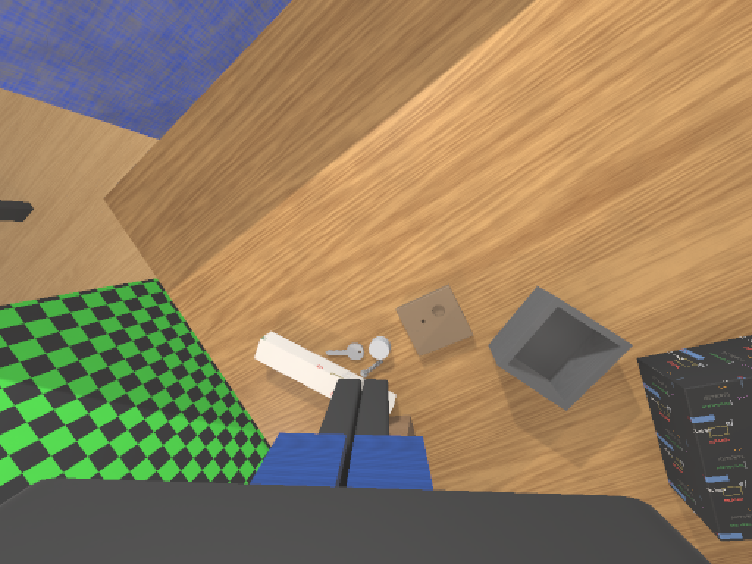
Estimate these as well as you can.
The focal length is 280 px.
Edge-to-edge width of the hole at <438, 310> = 0.5 in
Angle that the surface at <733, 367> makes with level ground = 90°
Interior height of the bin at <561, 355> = 1.6 in
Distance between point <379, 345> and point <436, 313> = 3.0 in
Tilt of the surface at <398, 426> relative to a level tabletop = 90°
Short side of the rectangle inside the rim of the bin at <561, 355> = 2.4 in
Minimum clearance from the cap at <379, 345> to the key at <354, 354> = 0.4 in
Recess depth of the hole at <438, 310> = 0.2 in
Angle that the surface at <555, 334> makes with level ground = 0°
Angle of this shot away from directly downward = 16°
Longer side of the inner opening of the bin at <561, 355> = 2.7 in
